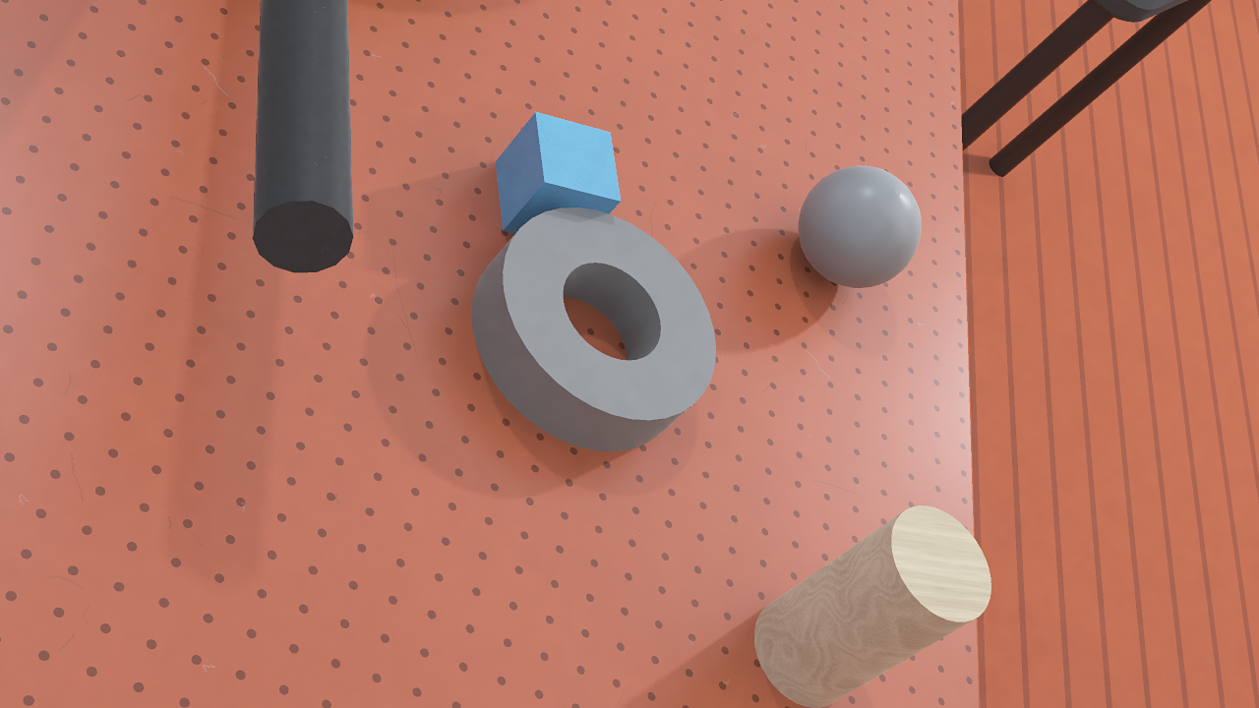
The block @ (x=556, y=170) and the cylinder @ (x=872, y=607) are 6.0 inches apart.
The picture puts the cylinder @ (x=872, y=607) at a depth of 17.6 inches.
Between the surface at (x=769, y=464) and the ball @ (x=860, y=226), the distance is 3.3 inches.
